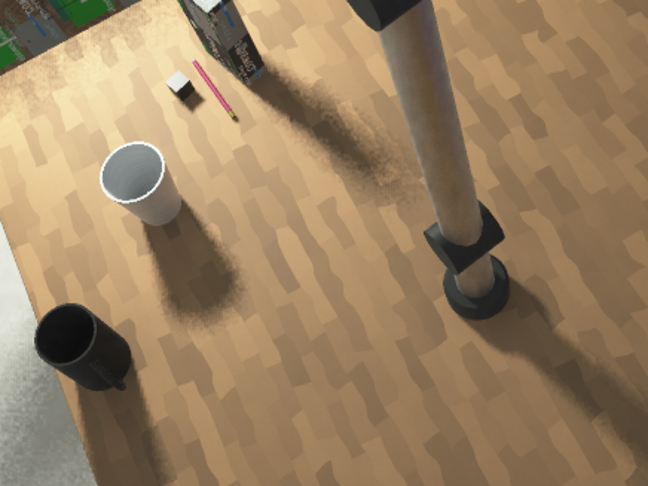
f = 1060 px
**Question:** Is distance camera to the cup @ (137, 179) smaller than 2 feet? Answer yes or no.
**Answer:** no

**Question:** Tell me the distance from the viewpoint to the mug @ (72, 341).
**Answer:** Around 4.4 feet.

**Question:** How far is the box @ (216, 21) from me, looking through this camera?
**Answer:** 4.4 feet from the camera.

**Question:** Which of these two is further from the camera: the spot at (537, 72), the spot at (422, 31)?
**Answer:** The spot at (537, 72) lies farther out.

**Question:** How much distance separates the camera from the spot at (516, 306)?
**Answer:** 4.2 feet or so.

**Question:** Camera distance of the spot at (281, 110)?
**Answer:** The spot at (281, 110) sits about 4.8 feet away.

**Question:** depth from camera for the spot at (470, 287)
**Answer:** Maybe 4.0 feet.

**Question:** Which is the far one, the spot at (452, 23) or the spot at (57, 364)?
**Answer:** The spot at (452, 23), I'd say.

